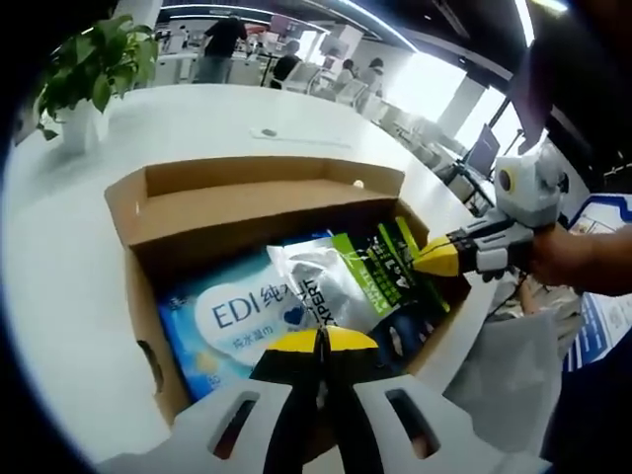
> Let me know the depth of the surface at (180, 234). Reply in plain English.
Approximately 11.5 cm.
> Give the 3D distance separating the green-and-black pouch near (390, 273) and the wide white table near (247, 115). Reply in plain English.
That's roughly 56.0 cm.
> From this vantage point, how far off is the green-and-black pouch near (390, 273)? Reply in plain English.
Approximately 17.4 cm.
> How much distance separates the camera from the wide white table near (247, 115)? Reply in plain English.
Somewhere near 49.1 cm.
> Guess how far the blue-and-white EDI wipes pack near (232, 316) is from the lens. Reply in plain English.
Estimated at 14.1 cm.
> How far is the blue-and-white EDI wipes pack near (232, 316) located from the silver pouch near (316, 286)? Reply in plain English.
My estimate is 7.2 cm.
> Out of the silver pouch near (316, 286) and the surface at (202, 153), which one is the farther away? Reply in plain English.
It's the surface at (202, 153).
